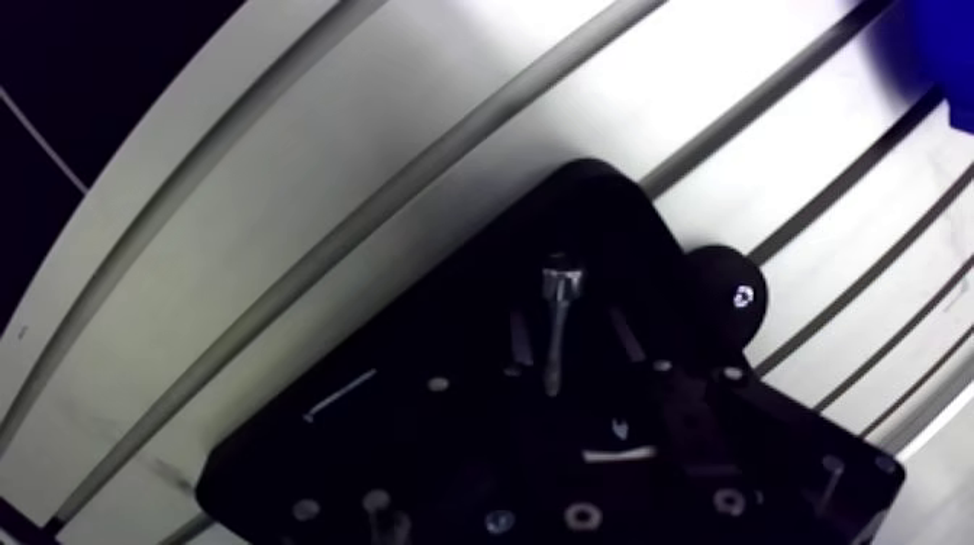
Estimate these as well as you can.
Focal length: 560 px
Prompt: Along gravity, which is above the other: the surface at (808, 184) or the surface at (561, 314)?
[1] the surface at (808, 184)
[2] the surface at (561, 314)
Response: 2

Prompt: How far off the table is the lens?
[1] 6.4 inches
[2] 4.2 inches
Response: 1

